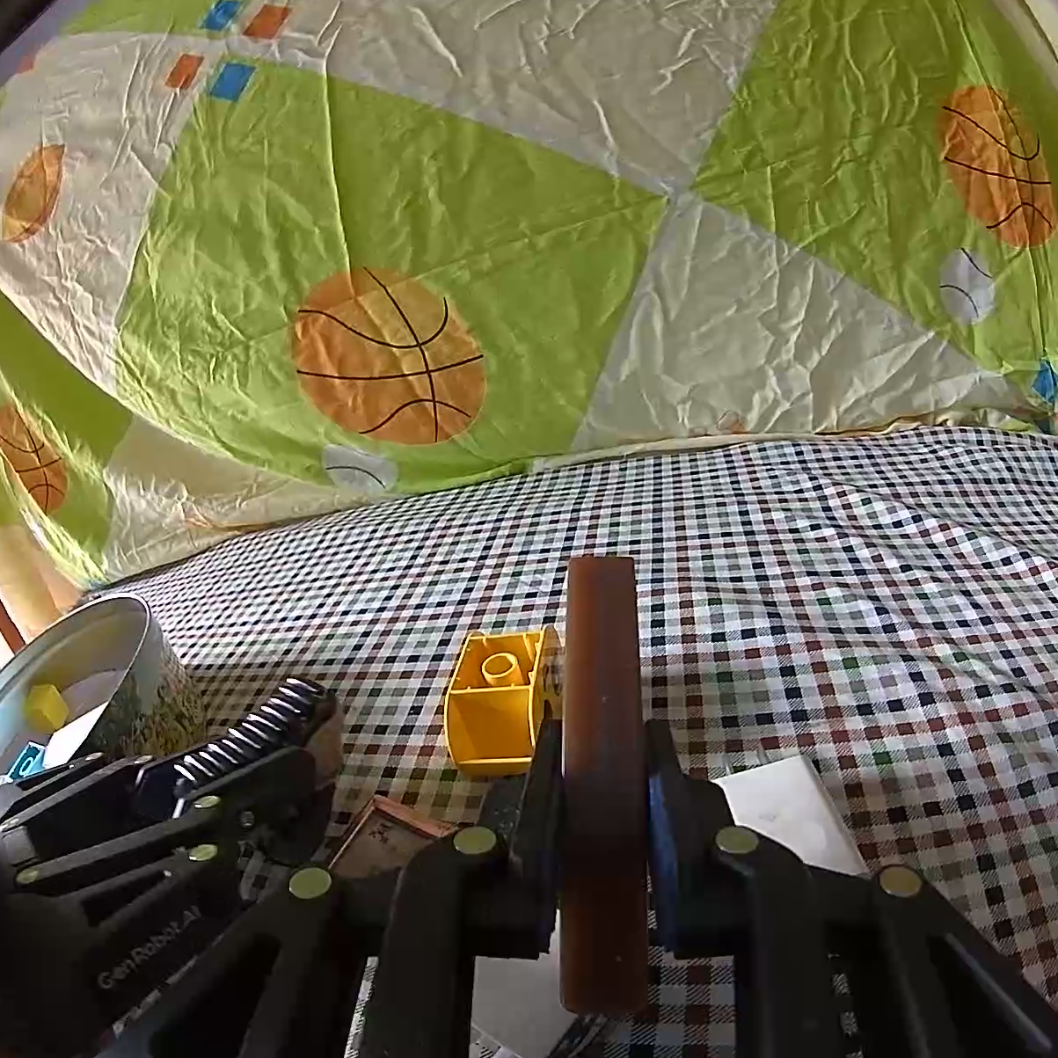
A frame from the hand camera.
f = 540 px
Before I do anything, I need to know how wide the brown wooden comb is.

0.016 m

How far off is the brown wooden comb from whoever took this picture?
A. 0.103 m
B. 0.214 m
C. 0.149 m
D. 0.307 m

A.

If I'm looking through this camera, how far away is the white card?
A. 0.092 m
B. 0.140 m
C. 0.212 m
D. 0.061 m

B.

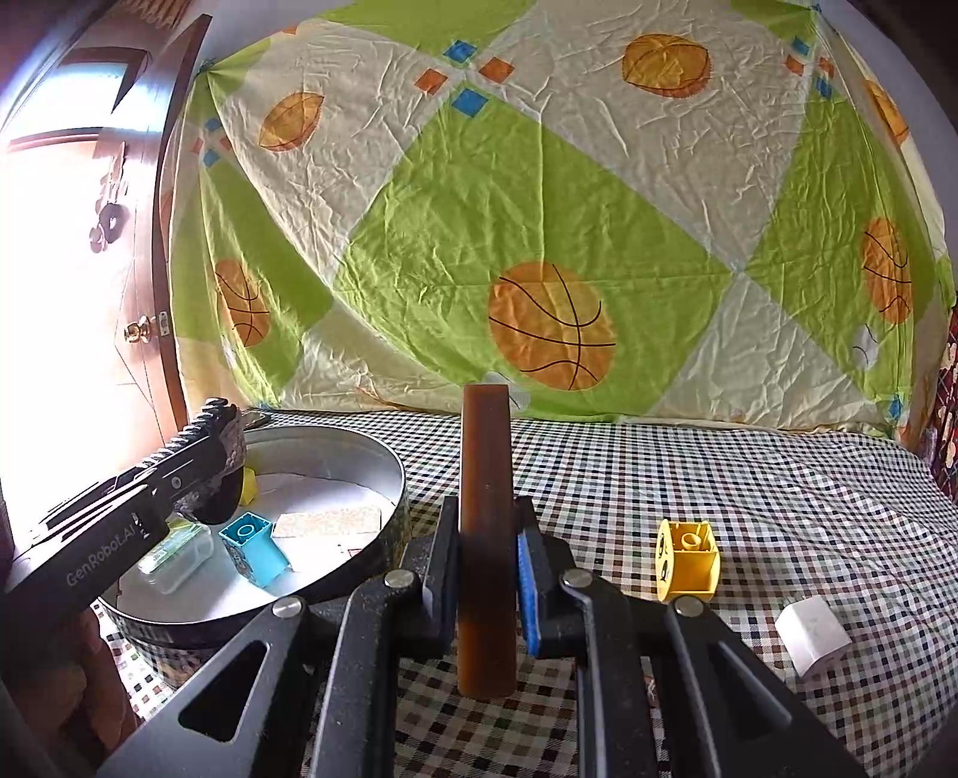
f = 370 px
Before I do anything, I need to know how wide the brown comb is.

0.016 m

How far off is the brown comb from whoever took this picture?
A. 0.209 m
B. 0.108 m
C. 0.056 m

B.

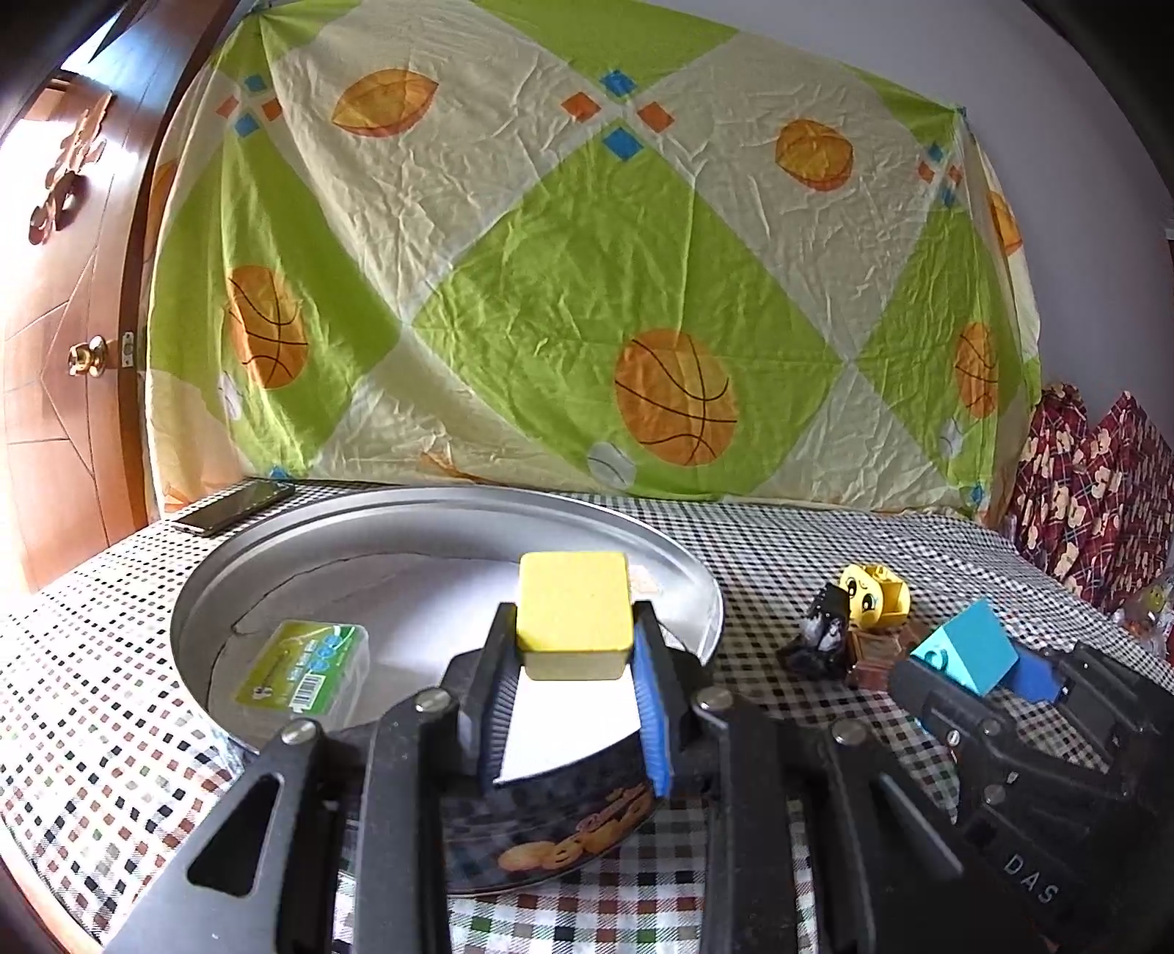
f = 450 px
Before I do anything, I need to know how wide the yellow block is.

0.028 m

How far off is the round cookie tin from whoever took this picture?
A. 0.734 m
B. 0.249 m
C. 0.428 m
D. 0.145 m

B.

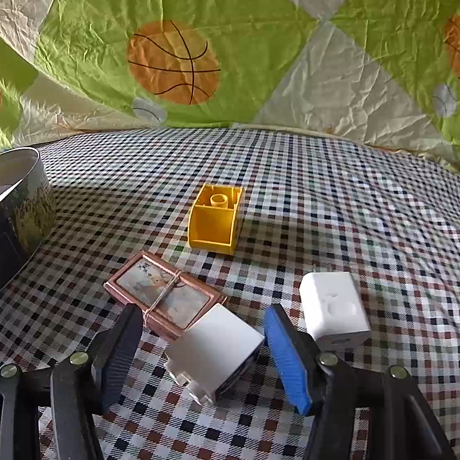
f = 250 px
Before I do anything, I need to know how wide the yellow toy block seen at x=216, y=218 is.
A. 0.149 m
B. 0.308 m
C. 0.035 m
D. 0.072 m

C.

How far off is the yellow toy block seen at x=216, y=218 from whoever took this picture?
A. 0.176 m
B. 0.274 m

A.

